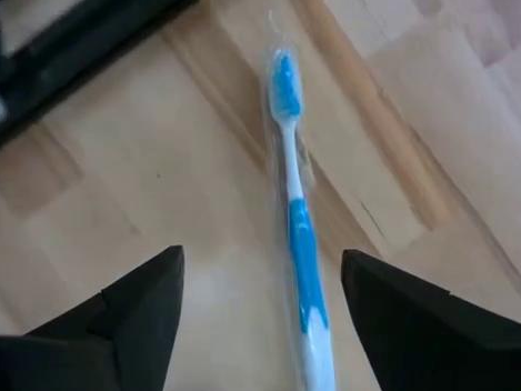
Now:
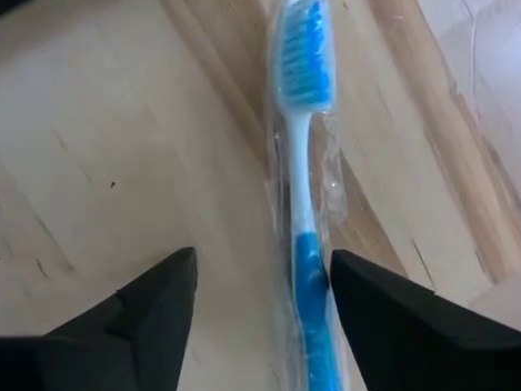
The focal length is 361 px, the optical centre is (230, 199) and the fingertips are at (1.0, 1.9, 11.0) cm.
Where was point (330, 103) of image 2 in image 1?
[300, 113]
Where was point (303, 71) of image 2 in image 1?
[286, 95]
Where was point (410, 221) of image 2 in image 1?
[358, 188]
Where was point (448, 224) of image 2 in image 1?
[387, 189]
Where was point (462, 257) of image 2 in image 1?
[401, 212]
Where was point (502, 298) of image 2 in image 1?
[436, 240]
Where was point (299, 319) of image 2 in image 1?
[289, 255]
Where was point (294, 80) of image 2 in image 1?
[282, 101]
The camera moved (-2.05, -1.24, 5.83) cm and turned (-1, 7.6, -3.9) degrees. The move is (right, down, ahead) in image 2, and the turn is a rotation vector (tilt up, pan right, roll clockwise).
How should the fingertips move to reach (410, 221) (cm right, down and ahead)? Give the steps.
Same point in image 1: (358, 188)
Lens distortion: small
With the camera's turn undone = (358, 188) rotated by (1, -7.6, 3.9) degrees = (307, 189)
Parallax in x = 307 − 410 = -103 px
Pixels from centre = 307 − 230 = 77 px
Depth = (focal length × move right − pixels from centre × move ahead) / parallax = (361 × (-2.05) − 77 × 5.83) / (-103) = (-740.05 − 448.91) / (-103) = -1188.96 / (-103) = 11.5 cm
Right of the camera = (x − centre x) × depth / focal length = (410 − 230) × 11.5 / 361 = 5.7 cm
Down from the camera = (y − centre y) × depth / focal length = (221 − 199) × 11.5 / 361 = 0.7 cm
From the fingertips = (right, down, depth) − fingertips = (5.7, 0.7, 11.5) − (1.0, 1.9, 11.0) = (4.7, -1.2, 0.5) cm
Between the fingers? maybe
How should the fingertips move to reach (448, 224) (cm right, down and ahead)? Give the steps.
Same point in image 1: (387, 189)
Lens distortion: small
With the camera's turn undone = (387, 189) rotated by (1, -7.6, 3.9) degrees = (333, 192)
Parallax in x = 333 − 448 = -115 px
Pixels from centre = 333 − 230 = 103 px
Depth = (focal length × move right − pixels from centre × move ahead) / parallax = (361 × (-2.05) − 103 × 5.83) / (-115) = (-740.05 − 600.49) / (-115) = -1340.54 / (-115) = 11.7 cm
Right of the camera = (x − centre x) × depth / focal length = (448 − 230) × 11.7 / 361 = 7.1 cm
Down from the camera = (y − centre y) × depth / focal length = (224 − 199) × 11.7 / 361 = 0.8 cm
From the fingertips = (right, down, depth) − fingertips = (7.1, 0.8, 11.7) − (1.0, 1.9, 11.0) = (6.1, -1.1, 0.7) cm
Between the fingers? no
